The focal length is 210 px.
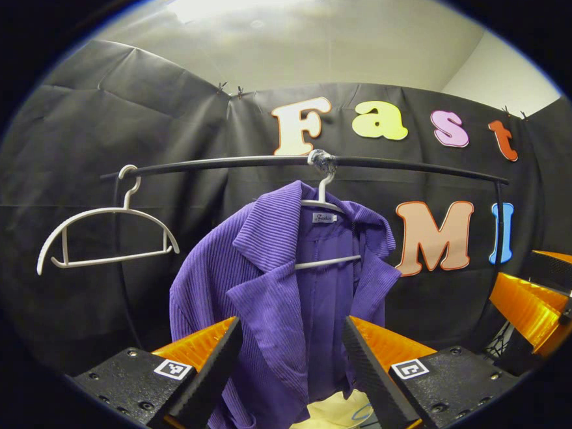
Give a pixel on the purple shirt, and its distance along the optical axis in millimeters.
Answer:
(281,305), 165 millimeters

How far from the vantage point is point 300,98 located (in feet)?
2.803

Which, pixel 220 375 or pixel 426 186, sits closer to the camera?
pixel 220 375

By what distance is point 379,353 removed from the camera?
3.03 inches

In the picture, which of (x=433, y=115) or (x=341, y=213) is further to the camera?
(x=433, y=115)

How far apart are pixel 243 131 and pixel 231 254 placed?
0.878 m

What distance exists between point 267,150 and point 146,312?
0.810m

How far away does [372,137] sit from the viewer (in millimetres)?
727

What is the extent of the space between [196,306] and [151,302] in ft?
1.576

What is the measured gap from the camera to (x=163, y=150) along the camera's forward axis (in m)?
0.565

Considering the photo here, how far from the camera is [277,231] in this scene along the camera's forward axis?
0.644 feet

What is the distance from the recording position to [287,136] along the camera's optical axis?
32.29 inches

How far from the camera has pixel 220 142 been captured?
86.5 centimetres

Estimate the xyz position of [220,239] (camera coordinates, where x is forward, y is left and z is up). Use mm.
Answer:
(180, 59, -25)

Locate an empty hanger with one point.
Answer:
(105, 237)

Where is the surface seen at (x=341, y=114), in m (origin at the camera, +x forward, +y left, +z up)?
(0.781, -0.235, 0.494)

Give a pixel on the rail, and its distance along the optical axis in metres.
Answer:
[242, 163], 0.304 metres

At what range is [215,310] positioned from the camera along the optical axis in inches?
6.58

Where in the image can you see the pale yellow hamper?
(326, 422)

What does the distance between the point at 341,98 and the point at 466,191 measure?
2.287 feet
